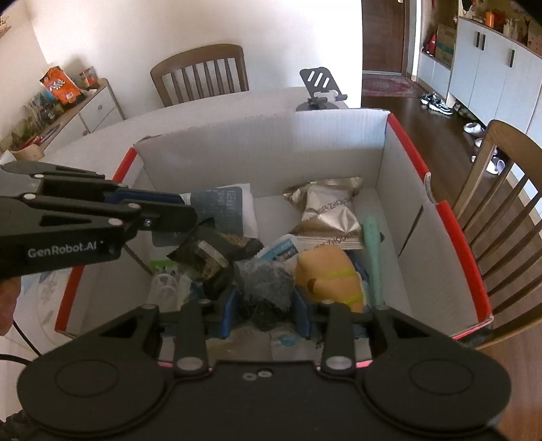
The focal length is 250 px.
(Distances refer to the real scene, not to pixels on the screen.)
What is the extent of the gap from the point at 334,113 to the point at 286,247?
0.137 metres

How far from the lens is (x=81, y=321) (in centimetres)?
14.6

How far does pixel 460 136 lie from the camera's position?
150.1cm

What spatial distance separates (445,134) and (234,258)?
7.069 ft

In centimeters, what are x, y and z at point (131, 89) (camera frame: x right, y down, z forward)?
(-71.0, -75.4, 104.2)

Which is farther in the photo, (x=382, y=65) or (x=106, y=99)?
(x=382, y=65)

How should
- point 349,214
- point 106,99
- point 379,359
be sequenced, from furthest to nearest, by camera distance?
point 106,99
point 349,214
point 379,359

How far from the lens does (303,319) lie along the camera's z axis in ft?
0.341

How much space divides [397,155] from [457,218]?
614 millimetres

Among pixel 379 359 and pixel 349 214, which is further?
pixel 349 214

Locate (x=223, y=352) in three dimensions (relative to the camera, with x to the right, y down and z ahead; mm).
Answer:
(-32, 93, 178)

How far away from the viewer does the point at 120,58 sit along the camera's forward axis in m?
0.882

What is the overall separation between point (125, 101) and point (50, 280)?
3.996ft

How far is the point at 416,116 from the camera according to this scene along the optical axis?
5.570 ft

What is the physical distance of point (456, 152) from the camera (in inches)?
55.30

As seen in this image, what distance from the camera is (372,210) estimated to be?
0.894 ft

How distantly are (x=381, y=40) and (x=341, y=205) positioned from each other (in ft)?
9.662

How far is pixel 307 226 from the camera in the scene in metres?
0.227

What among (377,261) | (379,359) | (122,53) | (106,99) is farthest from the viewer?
(106,99)

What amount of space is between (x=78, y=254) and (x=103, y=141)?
598mm

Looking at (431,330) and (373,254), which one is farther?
(373,254)

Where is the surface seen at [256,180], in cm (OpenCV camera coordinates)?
(-1.0, -5.9, 28.6)

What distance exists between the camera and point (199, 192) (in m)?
0.232
